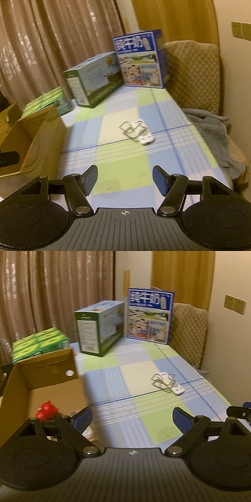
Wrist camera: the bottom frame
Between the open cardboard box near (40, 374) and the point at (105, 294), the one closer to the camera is the open cardboard box near (40, 374).
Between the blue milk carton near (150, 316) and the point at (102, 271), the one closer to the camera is the blue milk carton near (150, 316).
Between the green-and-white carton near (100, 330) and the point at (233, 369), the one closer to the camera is the green-and-white carton near (100, 330).
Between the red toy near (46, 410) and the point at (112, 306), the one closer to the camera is the red toy near (46, 410).
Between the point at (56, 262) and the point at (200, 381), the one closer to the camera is the point at (200, 381).
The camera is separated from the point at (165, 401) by 43.1 cm.
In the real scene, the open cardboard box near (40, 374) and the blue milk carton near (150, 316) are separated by 55.9 cm, point to point.
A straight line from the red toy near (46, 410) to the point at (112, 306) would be 50.3 cm long.
